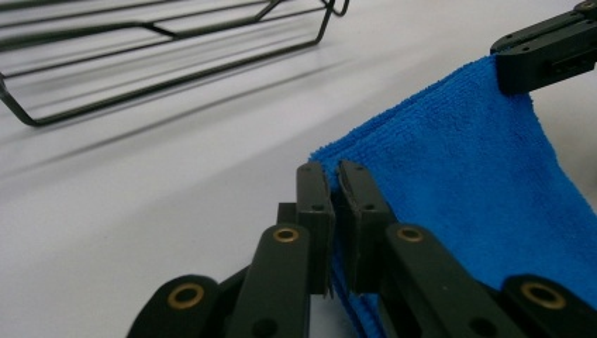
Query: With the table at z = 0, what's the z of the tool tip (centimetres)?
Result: About 4.9 cm
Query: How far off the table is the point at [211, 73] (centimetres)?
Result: About 0.0 cm
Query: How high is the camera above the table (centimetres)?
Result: About 14.2 cm
